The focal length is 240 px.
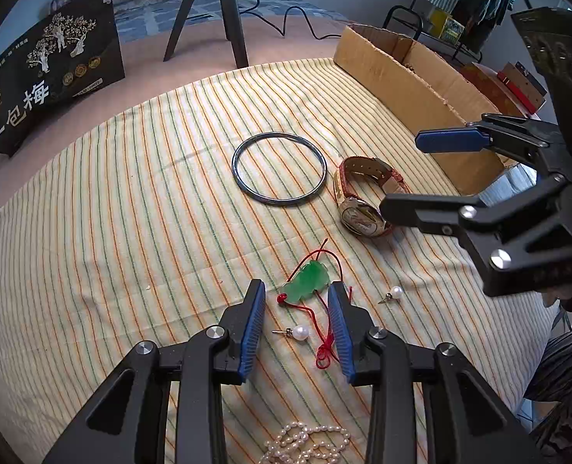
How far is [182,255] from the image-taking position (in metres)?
0.13

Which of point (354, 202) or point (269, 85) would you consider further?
point (269, 85)

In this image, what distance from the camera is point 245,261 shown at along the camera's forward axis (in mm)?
136

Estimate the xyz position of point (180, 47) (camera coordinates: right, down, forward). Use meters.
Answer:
(-0.163, -0.277, 0.254)

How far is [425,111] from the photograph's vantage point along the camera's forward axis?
0.18m

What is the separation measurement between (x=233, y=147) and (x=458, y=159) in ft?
0.67

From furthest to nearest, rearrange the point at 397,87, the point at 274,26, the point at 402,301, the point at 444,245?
1. the point at 274,26
2. the point at 397,87
3. the point at 444,245
4. the point at 402,301

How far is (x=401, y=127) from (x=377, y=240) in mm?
151

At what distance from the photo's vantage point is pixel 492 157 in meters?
0.14

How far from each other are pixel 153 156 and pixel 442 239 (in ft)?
0.79

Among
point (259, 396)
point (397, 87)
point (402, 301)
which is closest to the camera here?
point (259, 396)

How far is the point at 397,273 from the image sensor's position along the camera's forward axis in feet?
0.49

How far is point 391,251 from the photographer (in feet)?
0.51

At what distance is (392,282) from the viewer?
145 mm

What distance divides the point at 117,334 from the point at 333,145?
20.8cm

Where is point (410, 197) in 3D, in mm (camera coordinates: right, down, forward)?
(60, -16, 103)

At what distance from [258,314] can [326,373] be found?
56 millimetres

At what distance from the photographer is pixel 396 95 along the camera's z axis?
206 mm

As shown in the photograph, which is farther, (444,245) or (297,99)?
(297,99)

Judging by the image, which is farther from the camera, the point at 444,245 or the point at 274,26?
the point at 274,26

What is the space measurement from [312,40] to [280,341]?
1.402ft

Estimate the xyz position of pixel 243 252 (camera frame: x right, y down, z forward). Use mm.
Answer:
(-25, 12, 138)

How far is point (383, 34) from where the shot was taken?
0.24m
